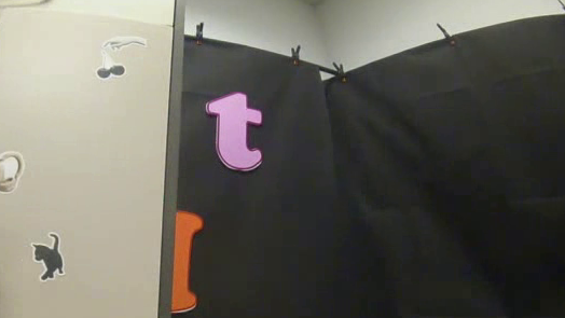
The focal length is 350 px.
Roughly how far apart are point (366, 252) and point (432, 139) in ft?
1.463

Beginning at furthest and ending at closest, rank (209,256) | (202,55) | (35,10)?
(202,55) > (209,256) > (35,10)

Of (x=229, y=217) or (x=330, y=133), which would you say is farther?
(x=330, y=133)

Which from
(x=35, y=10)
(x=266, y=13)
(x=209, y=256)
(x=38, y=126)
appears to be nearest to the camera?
(x=38, y=126)

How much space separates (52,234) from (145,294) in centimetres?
13.9

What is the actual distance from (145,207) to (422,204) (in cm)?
82.2

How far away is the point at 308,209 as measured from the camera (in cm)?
106.8

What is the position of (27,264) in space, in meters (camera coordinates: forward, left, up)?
(0.278, 0.273, -0.120)

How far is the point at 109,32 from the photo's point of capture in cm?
42.5

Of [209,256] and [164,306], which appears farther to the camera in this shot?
[209,256]

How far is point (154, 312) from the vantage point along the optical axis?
34.8cm

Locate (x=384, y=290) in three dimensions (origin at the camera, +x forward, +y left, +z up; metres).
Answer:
(0.931, -0.328, -0.406)

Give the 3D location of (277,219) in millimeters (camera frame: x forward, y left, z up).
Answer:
(1000, 13, -199)

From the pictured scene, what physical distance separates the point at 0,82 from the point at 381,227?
39.93 inches

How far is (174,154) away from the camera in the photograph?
42.3 cm

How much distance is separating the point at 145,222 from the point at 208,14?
1363 mm

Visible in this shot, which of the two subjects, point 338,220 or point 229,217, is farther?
point 338,220

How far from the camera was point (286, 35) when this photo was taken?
1614 millimetres

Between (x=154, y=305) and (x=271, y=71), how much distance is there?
3.386ft

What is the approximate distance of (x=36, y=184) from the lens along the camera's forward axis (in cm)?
31.1

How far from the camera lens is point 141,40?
0.449 metres

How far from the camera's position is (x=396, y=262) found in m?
0.944

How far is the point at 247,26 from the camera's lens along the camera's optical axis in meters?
1.496
